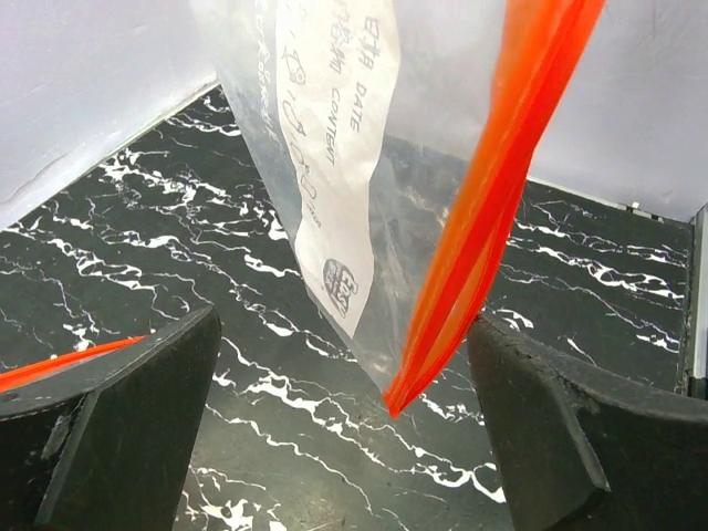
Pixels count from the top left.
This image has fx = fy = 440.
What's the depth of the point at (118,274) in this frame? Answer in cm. It's roughly 46.0 centimetres from the lens.
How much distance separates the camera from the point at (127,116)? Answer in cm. About 62.7 centimetres from the camera.
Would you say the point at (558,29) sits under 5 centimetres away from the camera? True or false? false
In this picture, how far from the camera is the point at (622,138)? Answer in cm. I'd say 51.6 centimetres.
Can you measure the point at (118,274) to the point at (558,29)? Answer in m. That's roughly 0.476 metres.
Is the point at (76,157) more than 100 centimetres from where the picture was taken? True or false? false
